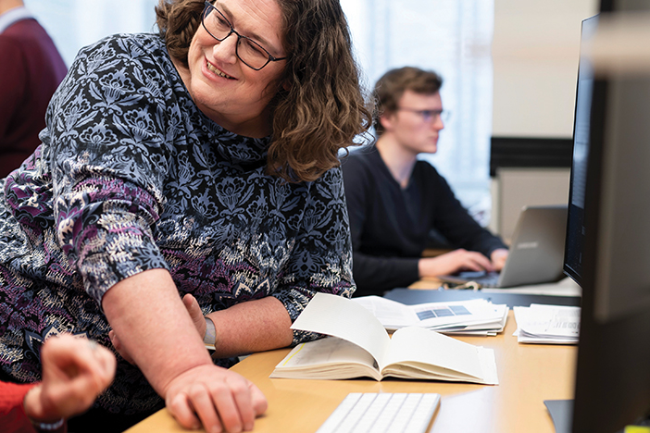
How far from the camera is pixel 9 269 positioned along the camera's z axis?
118 cm

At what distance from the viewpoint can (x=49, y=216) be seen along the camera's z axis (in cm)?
120

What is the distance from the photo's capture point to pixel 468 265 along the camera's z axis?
2.40m

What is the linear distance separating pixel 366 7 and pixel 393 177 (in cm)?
132

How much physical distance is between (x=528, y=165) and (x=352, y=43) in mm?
2205

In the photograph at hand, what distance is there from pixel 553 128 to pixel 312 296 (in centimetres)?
242

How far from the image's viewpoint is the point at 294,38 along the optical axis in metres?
1.30

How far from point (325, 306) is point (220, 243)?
193 mm

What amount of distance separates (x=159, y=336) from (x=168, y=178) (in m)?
0.32

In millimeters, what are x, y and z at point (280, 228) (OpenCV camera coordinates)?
(-75, 20, 1299)

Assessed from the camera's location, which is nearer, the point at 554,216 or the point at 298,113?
the point at 298,113

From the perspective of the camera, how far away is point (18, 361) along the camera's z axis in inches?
47.0

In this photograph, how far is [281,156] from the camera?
50.5 inches

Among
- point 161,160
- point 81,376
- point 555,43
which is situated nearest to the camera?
point 555,43

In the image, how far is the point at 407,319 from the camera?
142cm

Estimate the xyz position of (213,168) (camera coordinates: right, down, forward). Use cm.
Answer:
(-18, -8, 125)

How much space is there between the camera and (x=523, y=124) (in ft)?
11.4

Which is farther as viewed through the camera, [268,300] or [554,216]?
[554,216]

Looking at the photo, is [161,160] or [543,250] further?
[543,250]

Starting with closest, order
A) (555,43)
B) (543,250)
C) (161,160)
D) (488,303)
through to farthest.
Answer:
(555,43)
(161,160)
(488,303)
(543,250)

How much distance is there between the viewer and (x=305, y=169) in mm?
1281

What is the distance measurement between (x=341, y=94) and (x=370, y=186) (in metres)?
1.27

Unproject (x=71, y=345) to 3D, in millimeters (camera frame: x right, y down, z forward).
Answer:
(-246, 125, 761)
